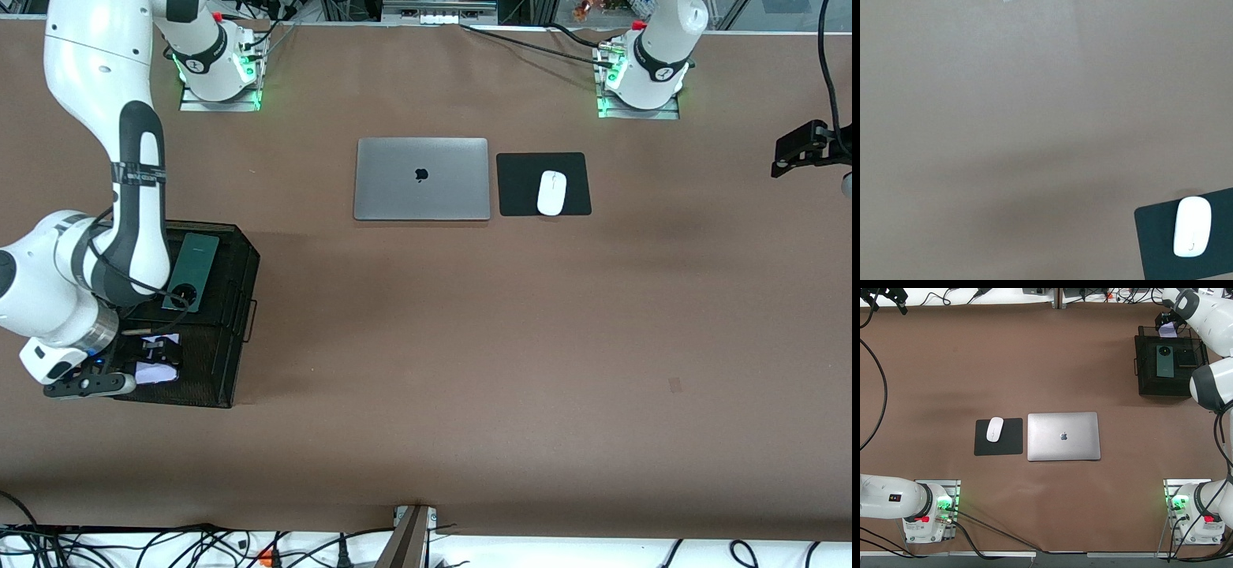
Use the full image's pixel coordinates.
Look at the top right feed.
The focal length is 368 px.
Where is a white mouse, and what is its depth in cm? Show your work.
Pixel: (1192, 227)
Edges: (1174, 225), (1210, 228)
Size in the image = √((1210 - 1174)² + (228 - 225)²) = 36 px
True size ≈ 6.0 cm
Depth = focal length × true size / size in the image = 368 × 6.0 / 36 = 61.3 cm
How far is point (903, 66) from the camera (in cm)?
56.3
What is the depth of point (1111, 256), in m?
0.651
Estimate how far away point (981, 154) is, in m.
0.600
